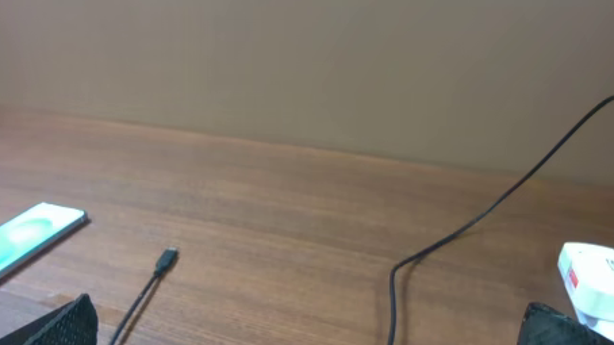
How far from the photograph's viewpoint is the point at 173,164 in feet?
1.98

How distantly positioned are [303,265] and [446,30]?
1.130ft

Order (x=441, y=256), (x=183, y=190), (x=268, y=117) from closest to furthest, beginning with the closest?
(x=441, y=256)
(x=183, y=190)
(x=268, y=117)

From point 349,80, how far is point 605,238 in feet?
1.17

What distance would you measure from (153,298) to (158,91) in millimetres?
429

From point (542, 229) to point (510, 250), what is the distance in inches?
2.62

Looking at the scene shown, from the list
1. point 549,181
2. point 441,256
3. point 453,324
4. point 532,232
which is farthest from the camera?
point 549,181

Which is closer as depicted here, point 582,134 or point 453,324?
point 453,324

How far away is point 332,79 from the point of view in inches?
24.15

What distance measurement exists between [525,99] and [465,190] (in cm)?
13.7

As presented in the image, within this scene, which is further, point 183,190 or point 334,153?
point 334,153

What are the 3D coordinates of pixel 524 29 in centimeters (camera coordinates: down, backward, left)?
(-17.1, -51.7, -25.9)

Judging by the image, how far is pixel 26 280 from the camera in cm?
38.6

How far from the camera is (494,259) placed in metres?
0.43

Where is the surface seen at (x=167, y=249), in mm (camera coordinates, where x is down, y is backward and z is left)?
(74, -425, 135)

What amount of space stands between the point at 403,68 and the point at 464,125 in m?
0.11

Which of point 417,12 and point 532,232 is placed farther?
point 417,12

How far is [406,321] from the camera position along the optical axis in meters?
0.35

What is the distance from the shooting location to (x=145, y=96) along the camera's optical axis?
2.364 feet

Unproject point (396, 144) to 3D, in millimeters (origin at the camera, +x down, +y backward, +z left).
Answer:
(-41, -628, -129)

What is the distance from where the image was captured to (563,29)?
50.5cm

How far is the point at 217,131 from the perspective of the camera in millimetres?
709

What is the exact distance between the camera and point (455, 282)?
0.40 meters
